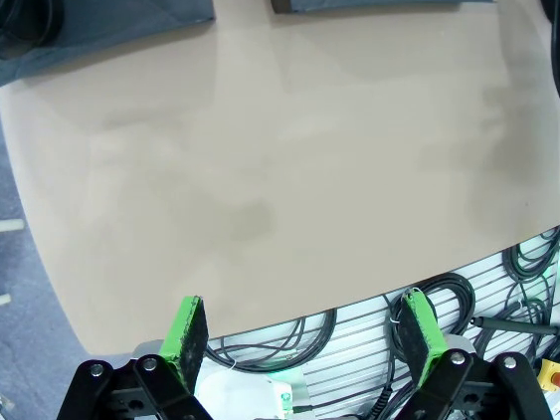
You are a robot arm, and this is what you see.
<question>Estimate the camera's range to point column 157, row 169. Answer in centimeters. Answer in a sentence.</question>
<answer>Along the camera's viewing axis, point column 157, row 169 is 33.8 centimetres out.</answer>
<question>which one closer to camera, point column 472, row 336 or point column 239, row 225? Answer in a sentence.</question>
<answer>When point column 472, row 336 and point column 239, row 225 are compared by distance to the camera, the closer is point column 239, row 225.</answer>
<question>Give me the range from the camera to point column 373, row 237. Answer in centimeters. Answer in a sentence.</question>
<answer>Relative to the camera, point column 373, row 237 sits at a depth of 38.4 centimetres.</answer>
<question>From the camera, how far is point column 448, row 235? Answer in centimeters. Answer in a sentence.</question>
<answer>Seen from the camera, point column 448, row 235 lies at a depth of 39.6 centimetres.</answer>
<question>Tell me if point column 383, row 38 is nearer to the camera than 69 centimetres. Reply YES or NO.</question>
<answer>YES</answer>
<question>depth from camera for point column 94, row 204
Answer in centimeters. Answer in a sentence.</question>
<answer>The z-distance from the camera to point column 94, row 204 is 33.8 centimetres.</answer>
